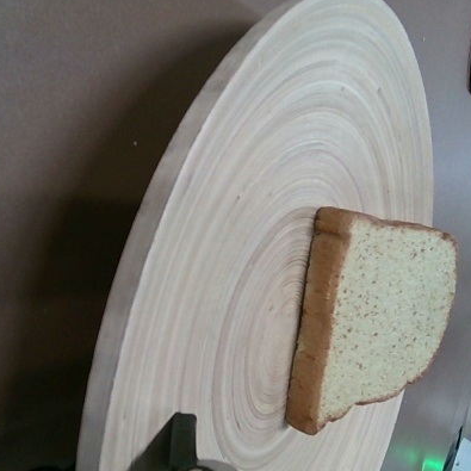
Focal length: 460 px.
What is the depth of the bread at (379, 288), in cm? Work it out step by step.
True span ≈ 10.0 cm
Endpoints: (361, 404), (390, 220)
Span in pixels = √((390 - 361)² + (404 - 220)²) = 186 px
Depth = focal length · true span / span in pixels = 460 · 10.0 / 186 = 24.7 cm
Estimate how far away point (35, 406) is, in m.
0.138
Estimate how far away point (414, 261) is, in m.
0.256
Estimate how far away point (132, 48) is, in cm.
14.0
